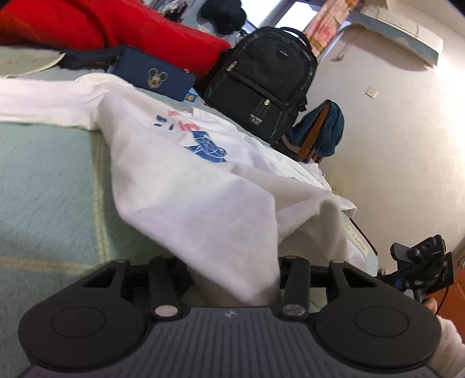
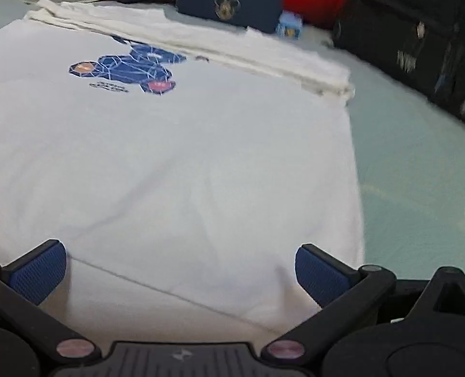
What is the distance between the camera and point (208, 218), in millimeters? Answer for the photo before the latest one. 102 millimeters
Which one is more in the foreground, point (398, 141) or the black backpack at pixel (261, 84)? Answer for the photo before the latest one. the black backpack at pixel (261, 84)
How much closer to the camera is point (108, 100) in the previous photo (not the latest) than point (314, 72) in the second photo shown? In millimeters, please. 240 millimeters
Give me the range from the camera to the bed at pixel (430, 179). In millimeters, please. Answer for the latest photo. 320 millimeters
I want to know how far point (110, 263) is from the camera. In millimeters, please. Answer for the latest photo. 158 millimeters
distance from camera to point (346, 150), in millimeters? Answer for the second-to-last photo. 1540 millimeters
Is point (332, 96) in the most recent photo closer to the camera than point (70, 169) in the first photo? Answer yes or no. no
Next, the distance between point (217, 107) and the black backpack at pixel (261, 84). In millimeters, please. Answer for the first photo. 166 millimeters
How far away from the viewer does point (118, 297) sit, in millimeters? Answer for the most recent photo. 147 millimeters
